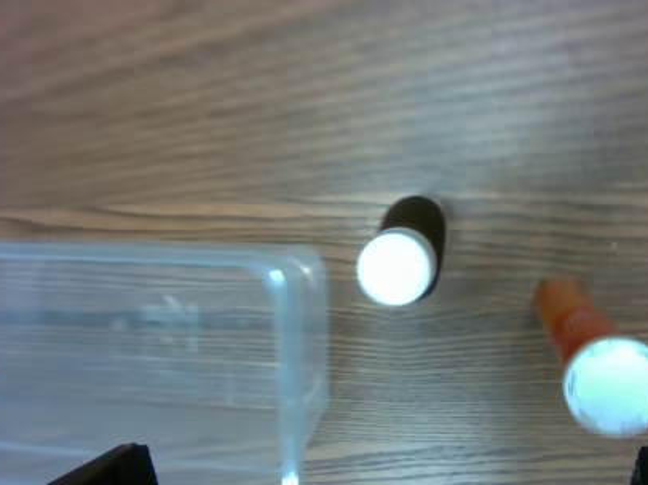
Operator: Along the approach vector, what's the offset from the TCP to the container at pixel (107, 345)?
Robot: 24.3 centimetres
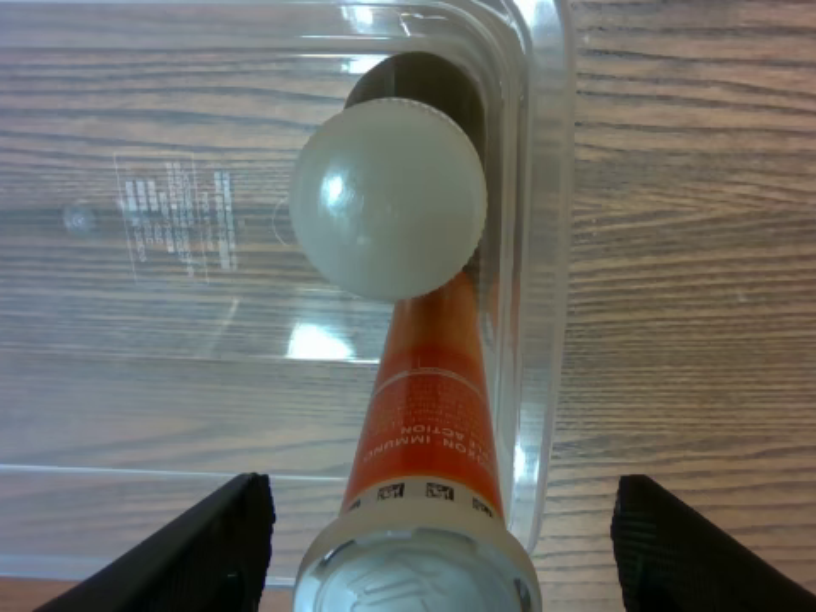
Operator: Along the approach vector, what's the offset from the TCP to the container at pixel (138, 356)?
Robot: 12.2 centimetres
